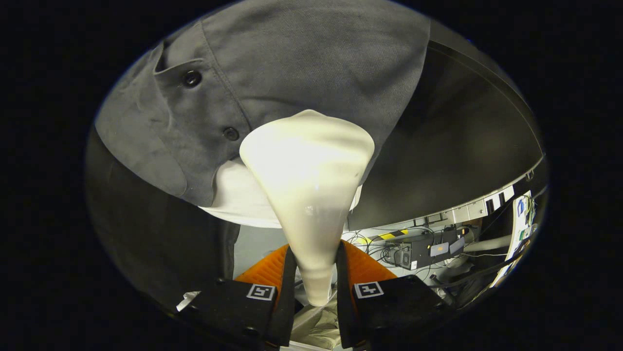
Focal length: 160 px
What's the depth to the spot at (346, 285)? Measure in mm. About 70 millimetres.
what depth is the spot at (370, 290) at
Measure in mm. Maybe 58 millimetres.
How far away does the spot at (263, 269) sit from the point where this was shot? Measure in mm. 87 millimetres from the camera.
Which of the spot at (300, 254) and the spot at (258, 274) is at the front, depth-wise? The spot at (258, 274) is closest.
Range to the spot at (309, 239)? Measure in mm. I'd estimate 109 millimetres.
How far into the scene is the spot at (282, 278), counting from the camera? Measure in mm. Somewhere near 80 millimetres.
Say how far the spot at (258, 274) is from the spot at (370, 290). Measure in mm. Just about 72 millimetres.
